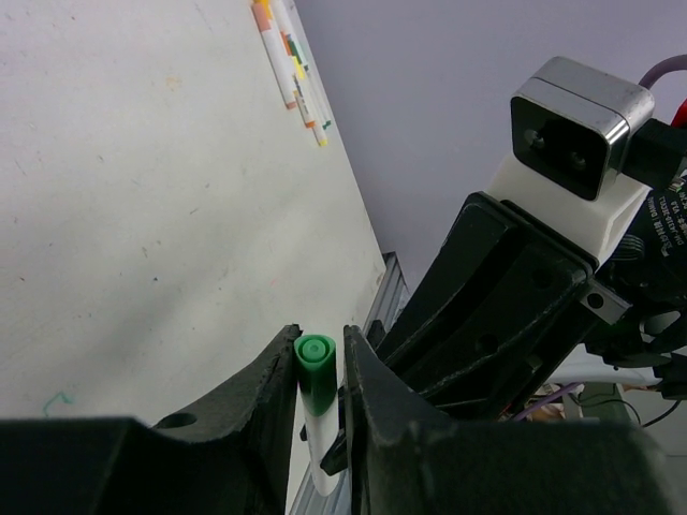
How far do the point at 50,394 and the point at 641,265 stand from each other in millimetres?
306

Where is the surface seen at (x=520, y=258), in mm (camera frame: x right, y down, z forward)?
(67, -1, 163)

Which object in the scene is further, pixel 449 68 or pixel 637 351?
pixel 449 68

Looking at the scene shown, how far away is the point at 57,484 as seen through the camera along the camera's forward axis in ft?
0.10

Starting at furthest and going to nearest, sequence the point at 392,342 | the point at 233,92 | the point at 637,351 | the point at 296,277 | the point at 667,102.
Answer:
the point at 667,102 > the point at 296,277 > the point at 233,92 > the point at 637,351 > the point at 392,342

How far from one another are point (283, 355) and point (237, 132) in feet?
1.16

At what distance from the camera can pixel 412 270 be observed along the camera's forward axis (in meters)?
0.82

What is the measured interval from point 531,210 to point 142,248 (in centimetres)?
24.5

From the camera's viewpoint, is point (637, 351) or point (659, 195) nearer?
point (659, 195)

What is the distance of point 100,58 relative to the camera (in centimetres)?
28.1

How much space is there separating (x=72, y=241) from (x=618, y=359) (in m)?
0.34

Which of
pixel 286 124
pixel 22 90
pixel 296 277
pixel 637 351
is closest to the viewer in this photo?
pixel 22 90

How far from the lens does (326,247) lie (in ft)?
1.83

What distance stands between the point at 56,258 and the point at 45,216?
0.94 inches

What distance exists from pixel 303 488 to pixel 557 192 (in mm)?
365

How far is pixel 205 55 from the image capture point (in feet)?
1.28

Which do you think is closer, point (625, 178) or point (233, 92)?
point (625, 178)

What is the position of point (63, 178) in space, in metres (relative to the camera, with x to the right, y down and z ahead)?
(-0.168, -0.048, 0.243)

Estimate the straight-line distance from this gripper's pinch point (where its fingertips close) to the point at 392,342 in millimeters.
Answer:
42

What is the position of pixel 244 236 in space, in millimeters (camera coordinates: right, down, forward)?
(-100, -23, 395)

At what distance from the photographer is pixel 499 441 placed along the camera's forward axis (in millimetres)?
33

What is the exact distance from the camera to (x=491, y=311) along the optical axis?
16.6cm

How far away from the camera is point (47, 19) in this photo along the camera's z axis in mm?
252

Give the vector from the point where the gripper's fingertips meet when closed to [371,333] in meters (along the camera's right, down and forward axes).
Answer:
(0.041, 0.084, 0.481)

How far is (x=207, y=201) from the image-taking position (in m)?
0.36

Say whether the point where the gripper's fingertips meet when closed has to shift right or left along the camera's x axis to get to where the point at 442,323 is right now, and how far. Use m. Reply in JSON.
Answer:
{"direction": "right", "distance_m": 0.048}

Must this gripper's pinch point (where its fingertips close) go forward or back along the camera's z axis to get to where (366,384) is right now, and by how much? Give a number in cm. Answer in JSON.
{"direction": "back", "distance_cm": 5.7}
